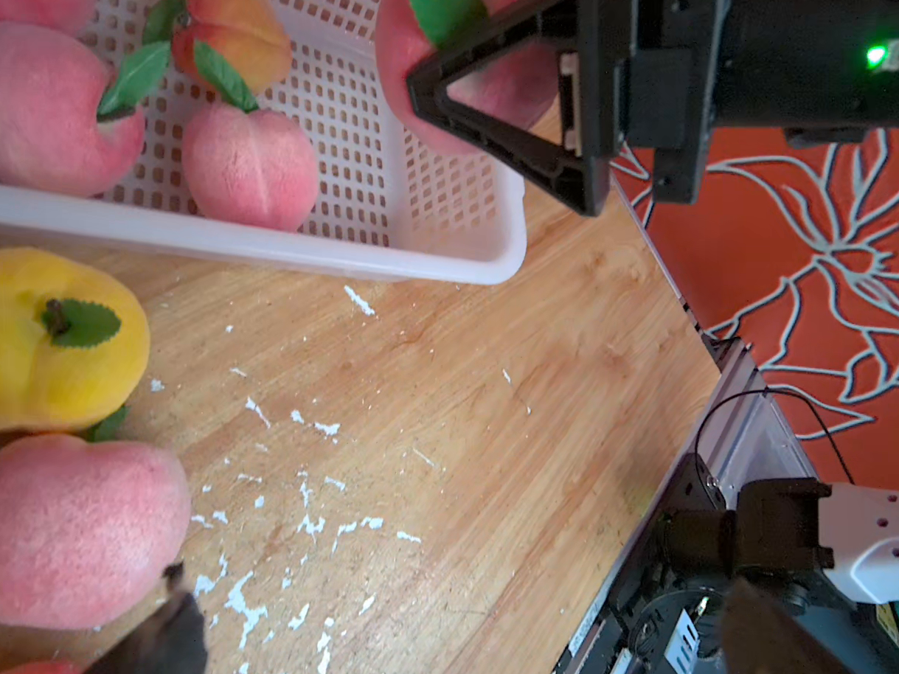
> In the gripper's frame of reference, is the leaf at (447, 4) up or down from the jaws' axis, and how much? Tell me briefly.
Shift 4.2 in up.
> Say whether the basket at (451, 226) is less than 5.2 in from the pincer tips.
no
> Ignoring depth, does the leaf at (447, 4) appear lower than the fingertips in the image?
No.
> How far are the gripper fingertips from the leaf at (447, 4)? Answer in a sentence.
From the fingertips, the distance to the leaf at (447, 4) comes to 6.6 in.
